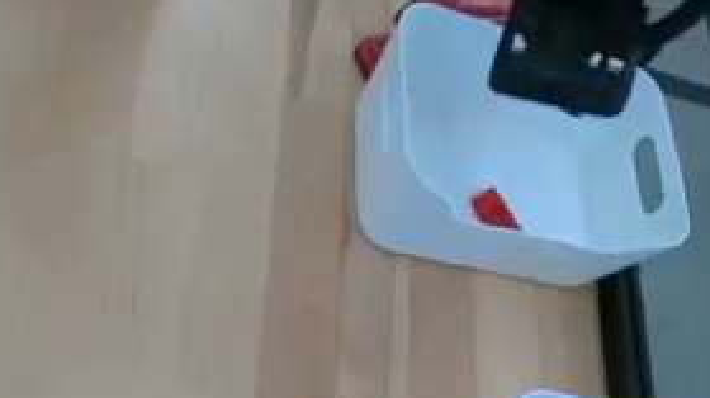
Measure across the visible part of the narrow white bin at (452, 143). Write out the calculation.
Real size ≈ 21.4 cm
Edges: (358, 116), (683, 185)
Apparent size = √((683 - 358)² + (185 - 116)²) = 332 px
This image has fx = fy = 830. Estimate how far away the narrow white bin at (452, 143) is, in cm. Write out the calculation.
Distance = focal length · real size / apparent size = 830 · 21.4 / 332 = 53.5 cm
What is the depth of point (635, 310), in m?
0.555
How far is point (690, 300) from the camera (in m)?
1.825
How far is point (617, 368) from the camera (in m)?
0.541
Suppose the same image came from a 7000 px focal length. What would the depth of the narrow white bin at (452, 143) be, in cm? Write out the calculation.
Distance = focal length · real size / apparent size = 7000 · 21.4 / 332 = 451.2 cm
